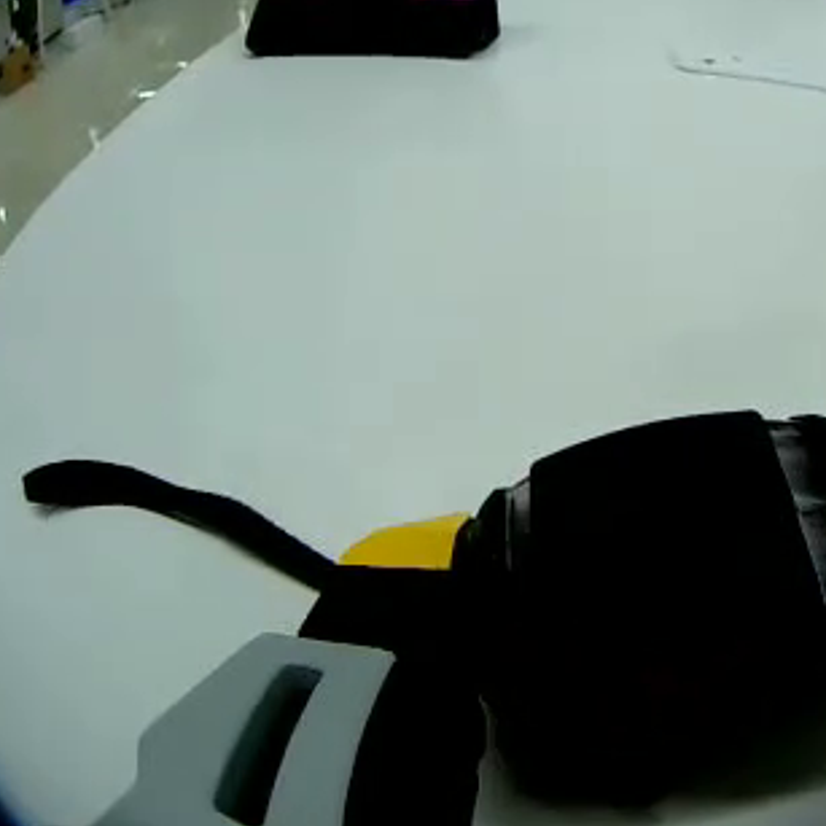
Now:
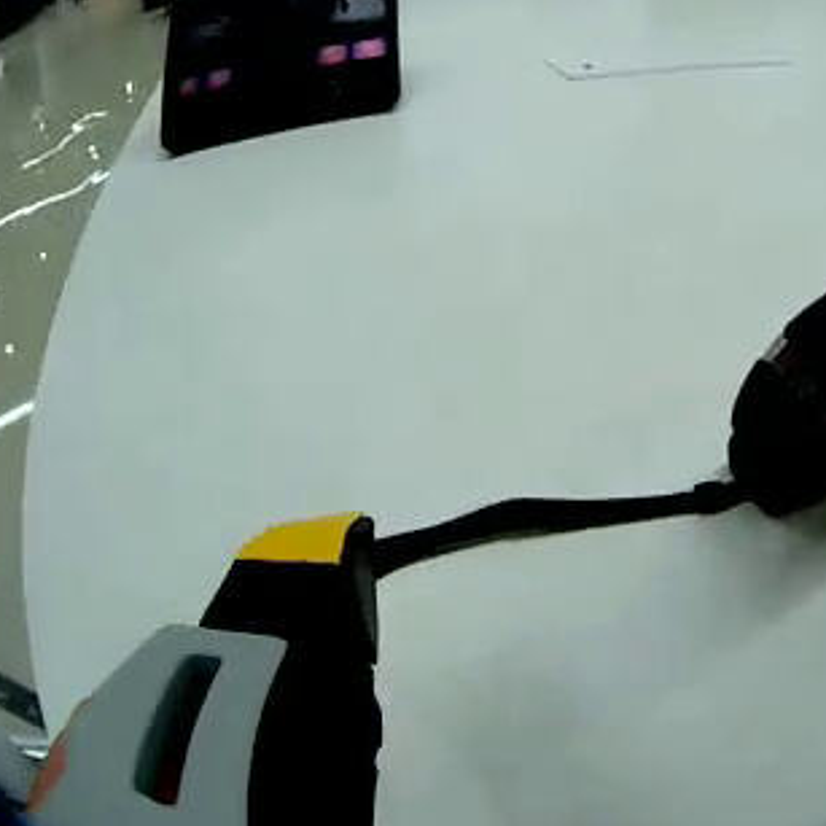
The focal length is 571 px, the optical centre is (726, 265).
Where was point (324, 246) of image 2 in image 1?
[312, 165]
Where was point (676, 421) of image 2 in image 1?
hidden
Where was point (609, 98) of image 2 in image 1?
[715, 97]
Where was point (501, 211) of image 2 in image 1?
[502, 178]
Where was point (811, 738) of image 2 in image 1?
out of view
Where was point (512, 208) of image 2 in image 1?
[515, 178]
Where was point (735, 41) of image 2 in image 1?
out of view
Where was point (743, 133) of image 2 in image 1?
out of view
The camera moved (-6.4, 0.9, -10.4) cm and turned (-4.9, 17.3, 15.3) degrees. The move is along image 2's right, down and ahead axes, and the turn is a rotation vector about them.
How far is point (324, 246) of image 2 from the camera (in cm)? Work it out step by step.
In image 1: (312, 165)
Lens distortion: too large to triangulate
Estimated depth ≈ 27.0 cm
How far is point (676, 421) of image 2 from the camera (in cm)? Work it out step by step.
In image 1: hidden, so can't triangulate
Estimated depth ≈ 24.0 cm
